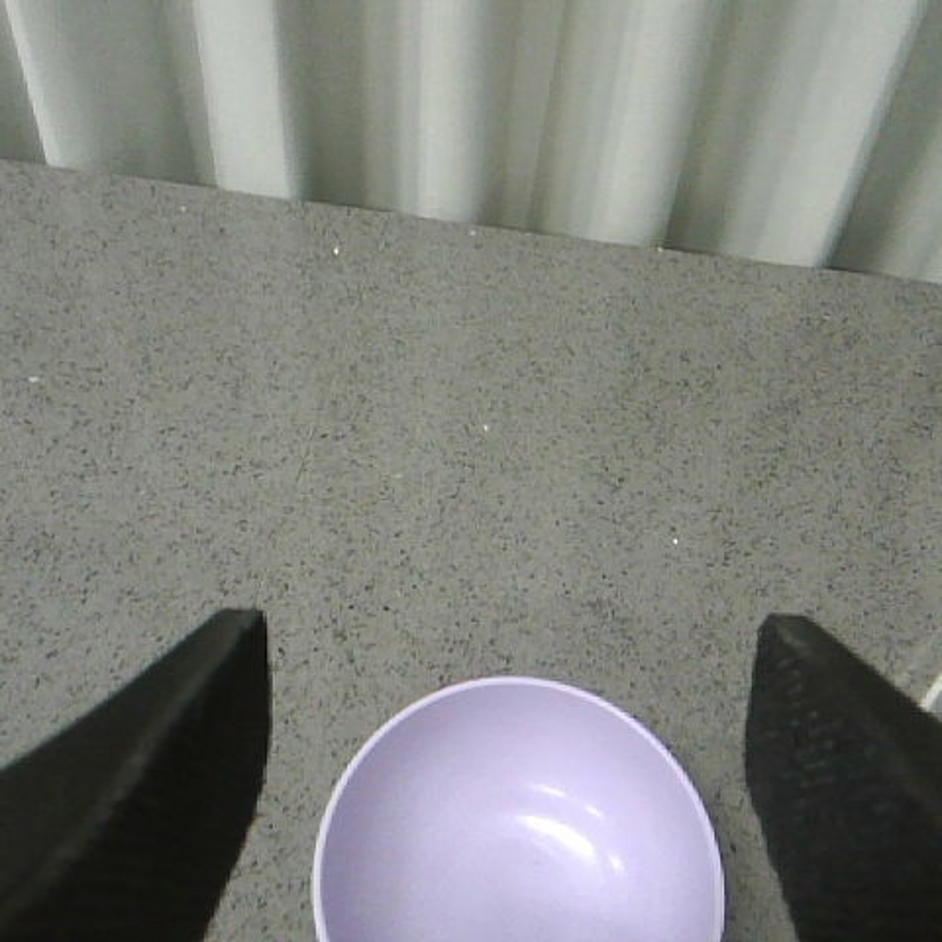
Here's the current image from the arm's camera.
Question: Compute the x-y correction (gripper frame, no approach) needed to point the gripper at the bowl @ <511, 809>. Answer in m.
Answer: left 0.001 / down 0.191

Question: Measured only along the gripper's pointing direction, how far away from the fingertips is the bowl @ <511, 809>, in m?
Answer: 0.192

